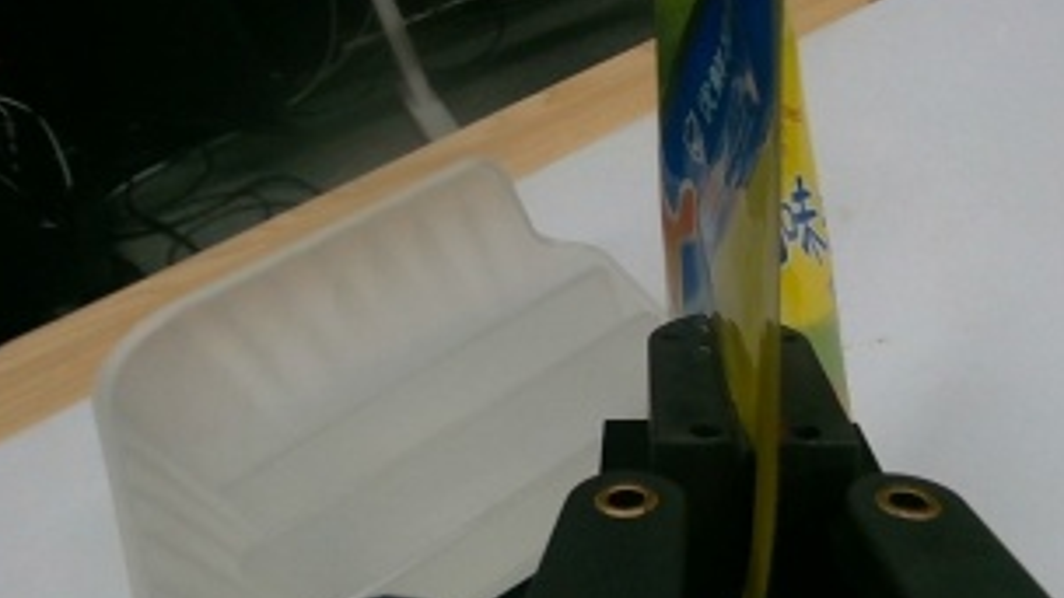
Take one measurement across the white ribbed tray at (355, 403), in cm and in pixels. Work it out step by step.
Physical size ≈ 15.6 cm
Opposite edges: (130, 565), (630, 284)
Apparent size = √((630 − 130)² + (565 − 284)²) = 574 px
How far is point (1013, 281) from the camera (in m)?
0.29
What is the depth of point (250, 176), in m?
1.60
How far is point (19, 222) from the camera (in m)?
1.27
